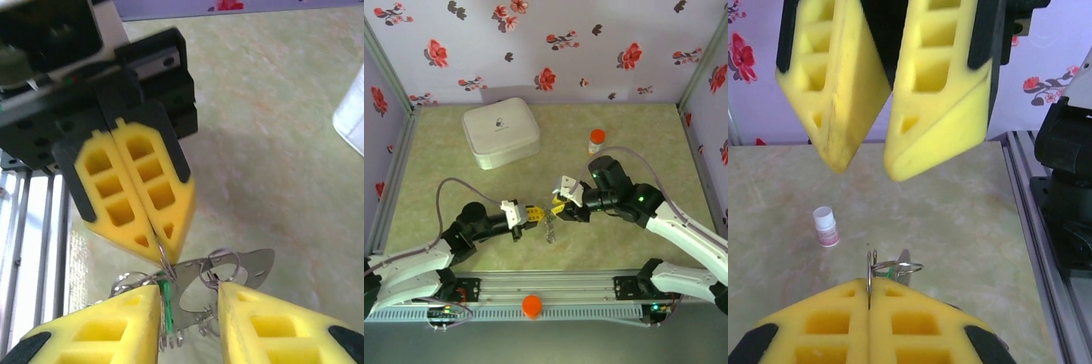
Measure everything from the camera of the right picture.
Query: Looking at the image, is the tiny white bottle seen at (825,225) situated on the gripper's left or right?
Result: left
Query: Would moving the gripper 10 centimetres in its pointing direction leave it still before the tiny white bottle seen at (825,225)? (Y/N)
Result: Y
